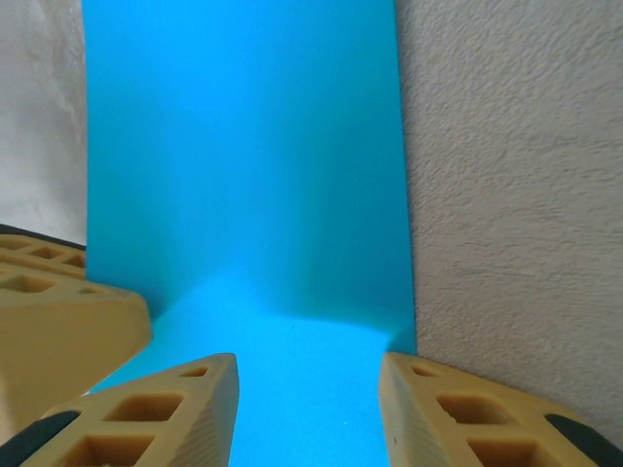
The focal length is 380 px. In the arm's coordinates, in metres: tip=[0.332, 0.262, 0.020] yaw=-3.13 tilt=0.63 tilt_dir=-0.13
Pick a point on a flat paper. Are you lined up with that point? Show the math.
Flat paper: pixel (244, 146)
Where the gripper would land if it went straight down: (329, 352)
Gap right in the picture: about -0.024 m
Gap up in the picture: about 0.051 m
Picture right, in the arm's axes = (cos(yaw), sin(yaw)) = (cos(-3.13), sin(-3.13)) = (-1.000, -0.012)
Picture up, in the arm's axes = (-sin(yaw), cos(yaw)) = (0.012, -1.000)
Move = gap right * picture right + gap up * picture up = -0.024 * (-1.000, -0.012) + 0.051 * (0.012, -1.000) = (0.025, -0.051) m
Goal = tip + move = (0.332, 0.262) + (0.025, -0.051) = (0.357, 0.211) m
Distance to move = sqrt(0.025^2 + (-0.051)^2) = 0.057 m
Lined up (within 0.02 m)? 0.057 >= 0.02, so no
